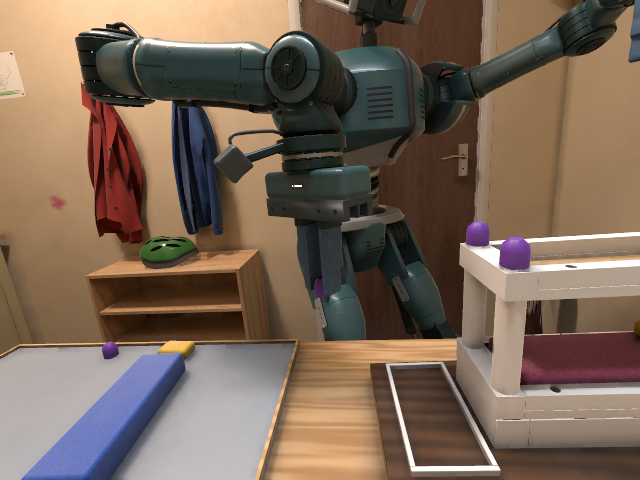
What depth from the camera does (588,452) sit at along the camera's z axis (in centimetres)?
24.1

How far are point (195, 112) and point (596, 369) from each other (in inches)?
61.45

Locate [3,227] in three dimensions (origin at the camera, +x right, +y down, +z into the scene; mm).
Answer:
(-1839, -73, 1784)

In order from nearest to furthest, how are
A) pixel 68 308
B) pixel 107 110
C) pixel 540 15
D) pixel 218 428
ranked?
pixel 218 428, pixel 540 15, pixel 107 110, pixel 68 308

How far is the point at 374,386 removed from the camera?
0.331 meters

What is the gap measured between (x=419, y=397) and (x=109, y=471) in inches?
11.28

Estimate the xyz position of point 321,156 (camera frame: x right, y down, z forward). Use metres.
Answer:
(0.001, -0.077, 0.284)

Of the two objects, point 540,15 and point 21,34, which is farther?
point 21,34

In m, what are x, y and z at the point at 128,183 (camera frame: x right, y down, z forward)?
(-0.971, -0.286, 1.557)

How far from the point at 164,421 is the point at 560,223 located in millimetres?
1725

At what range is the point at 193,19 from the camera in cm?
142.5

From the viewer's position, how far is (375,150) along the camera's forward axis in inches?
28.36

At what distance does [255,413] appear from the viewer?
1.058ft

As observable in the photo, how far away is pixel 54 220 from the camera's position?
5.717 ft

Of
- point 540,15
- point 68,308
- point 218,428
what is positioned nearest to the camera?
point 218,428

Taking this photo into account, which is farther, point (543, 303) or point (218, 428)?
point (543, 303)

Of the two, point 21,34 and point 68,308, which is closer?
point 21,34

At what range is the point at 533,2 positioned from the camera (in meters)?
1.288

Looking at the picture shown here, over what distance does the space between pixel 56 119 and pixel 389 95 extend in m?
1.822

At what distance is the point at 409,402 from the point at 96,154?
172.6cm

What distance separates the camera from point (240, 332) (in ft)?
5.164

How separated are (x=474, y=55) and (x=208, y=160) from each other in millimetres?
1292

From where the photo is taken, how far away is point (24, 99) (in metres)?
1.590
